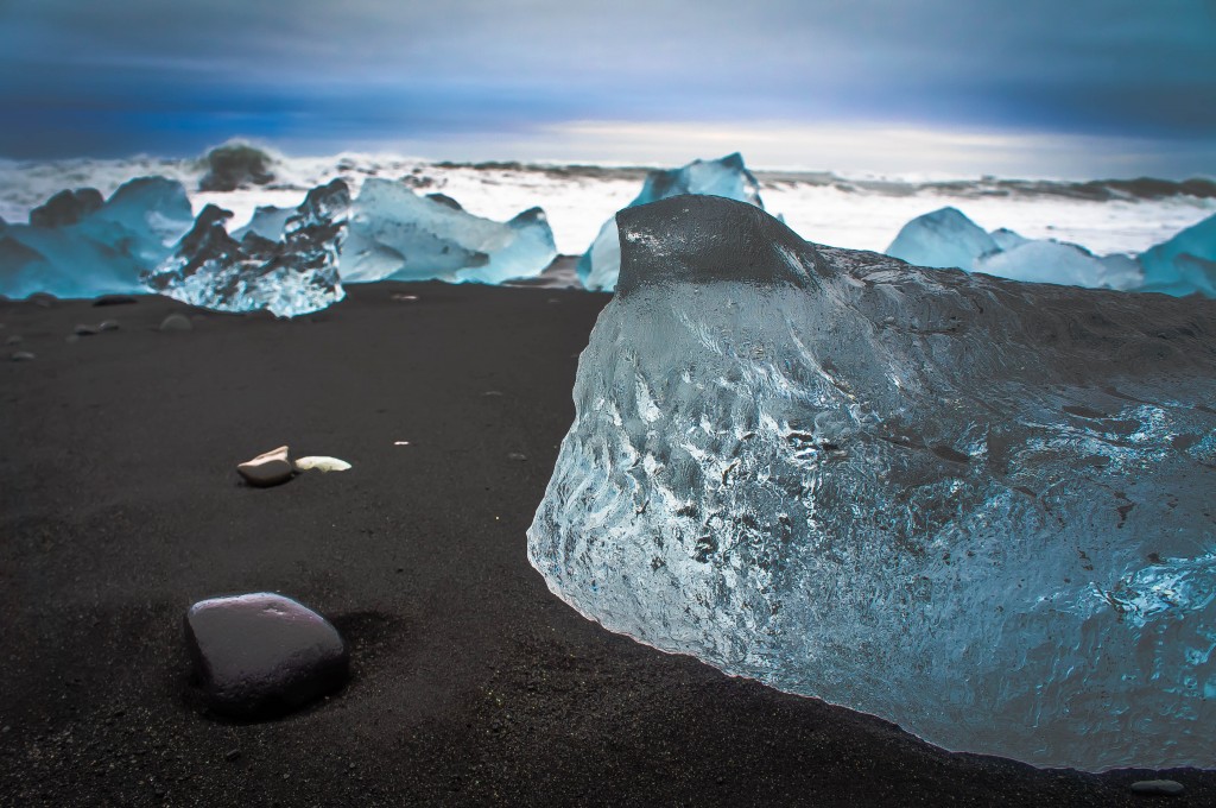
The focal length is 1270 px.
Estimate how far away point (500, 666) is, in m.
2.223
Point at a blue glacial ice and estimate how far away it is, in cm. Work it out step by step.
Pixel: (1008, 254)
Opposite edges: (899, 235), (1142, 276)
Apparent span = sqrt((1142 - 899)**2 + (276 - 235)**2) = 246 px
Actual span ~ 86.8 cm
Distance from the camera = focal length * actual span / apparent span = 1270 * 86.8 / 246 = 448.1 cm
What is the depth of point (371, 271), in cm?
460.9
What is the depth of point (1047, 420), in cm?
217.9
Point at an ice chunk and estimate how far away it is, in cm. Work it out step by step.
Pixel: (439, 241)
Opposite edges: (352, 232), (556, 251)
Apparent span = sqrt((556 - 352)**2 + (251 - 232)**2) = 205 px
Actual span ~ 76.0 cm
Distance from the camera = focal length * actual span / apparent span = 1270 * 76.0 / 205 = 470.8 cm
